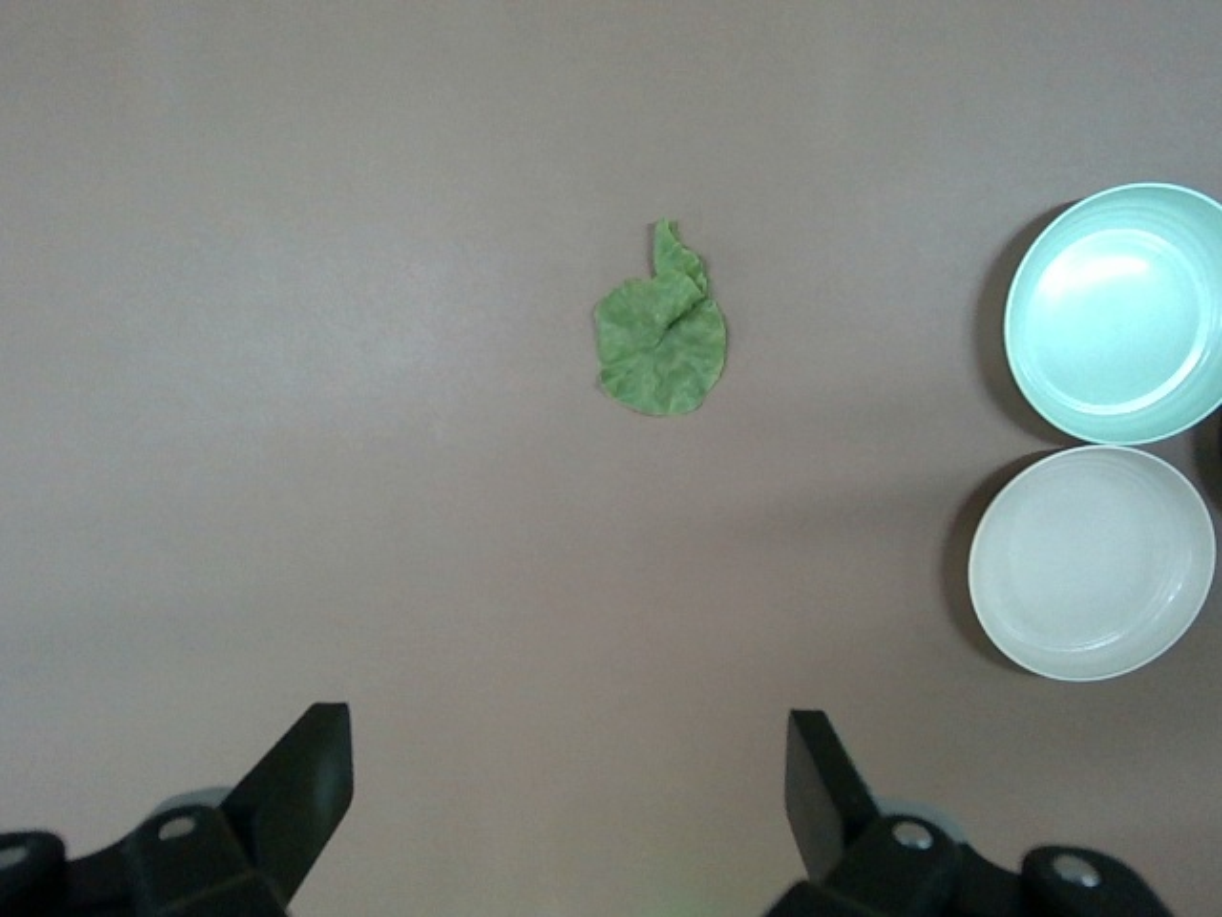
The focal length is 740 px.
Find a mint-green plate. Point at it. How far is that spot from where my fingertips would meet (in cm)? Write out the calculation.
Where the fingertips would meet: pixel (570, 746), depth: about 16.4 cm
Mint-green plate: pixel (1114, 310), depth: about 58.0 cm
Ahead = object depth - fingertip depth = 58.0 - 16.4 = 41.6 cm
Right of the fingertips: about 40.4 cm
Down from the fingertips: about -18.6 cm
Straight-line distance = sqrt(ahead^2 + right^2 + down^2) = sqrt(41.6^2 + 40.4^2 + (-18.6)^2) = 60.9 cm
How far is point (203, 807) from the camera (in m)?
0.116
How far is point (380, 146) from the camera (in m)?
0.575
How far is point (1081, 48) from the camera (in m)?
0.557
